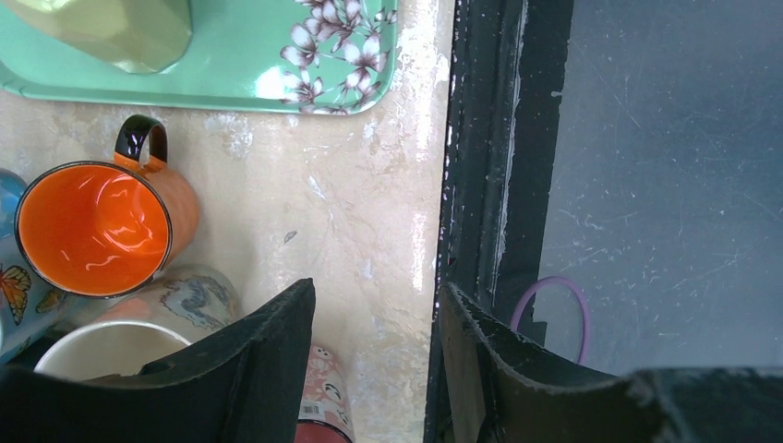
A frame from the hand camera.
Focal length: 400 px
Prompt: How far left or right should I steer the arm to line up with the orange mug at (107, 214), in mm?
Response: It's 224 mm left.

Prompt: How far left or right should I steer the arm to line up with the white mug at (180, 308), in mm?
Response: It's 129 mm left.

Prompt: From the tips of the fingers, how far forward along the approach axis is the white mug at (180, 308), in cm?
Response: Approximately 4.6 cm.

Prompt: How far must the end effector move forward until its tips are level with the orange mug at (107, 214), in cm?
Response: Still 13.6 cm.

